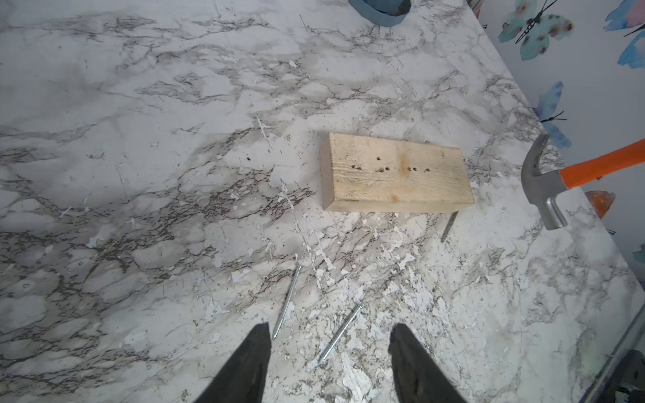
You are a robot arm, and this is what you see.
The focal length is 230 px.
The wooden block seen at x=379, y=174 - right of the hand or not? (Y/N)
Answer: Y
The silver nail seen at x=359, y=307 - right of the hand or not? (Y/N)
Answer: Y
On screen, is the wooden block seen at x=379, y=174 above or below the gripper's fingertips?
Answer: above
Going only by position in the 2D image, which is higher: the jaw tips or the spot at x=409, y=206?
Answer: the spot at x=409, y=206
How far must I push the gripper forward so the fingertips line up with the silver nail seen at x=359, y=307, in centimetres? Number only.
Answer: 11.3
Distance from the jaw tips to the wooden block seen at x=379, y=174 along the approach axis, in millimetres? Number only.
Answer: 189
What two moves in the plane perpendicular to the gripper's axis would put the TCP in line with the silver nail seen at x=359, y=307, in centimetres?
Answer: 3.7 right and 11.8 down
